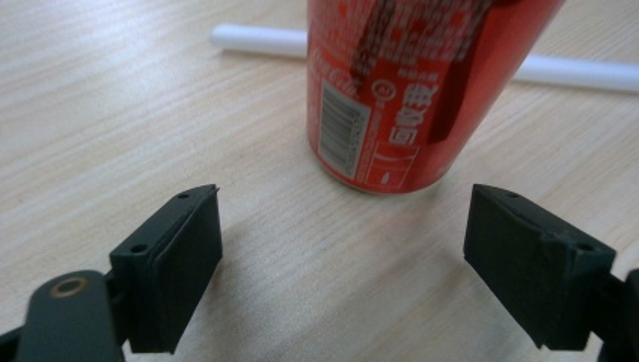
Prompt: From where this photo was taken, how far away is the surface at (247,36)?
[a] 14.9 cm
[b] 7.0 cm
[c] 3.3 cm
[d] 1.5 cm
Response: a

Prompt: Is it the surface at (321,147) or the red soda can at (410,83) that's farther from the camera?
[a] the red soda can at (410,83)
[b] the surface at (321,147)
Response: b

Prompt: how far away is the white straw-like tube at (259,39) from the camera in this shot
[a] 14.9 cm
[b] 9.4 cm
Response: a

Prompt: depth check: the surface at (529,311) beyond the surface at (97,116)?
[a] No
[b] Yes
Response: a

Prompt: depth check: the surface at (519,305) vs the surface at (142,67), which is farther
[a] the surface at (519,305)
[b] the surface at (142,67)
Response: b

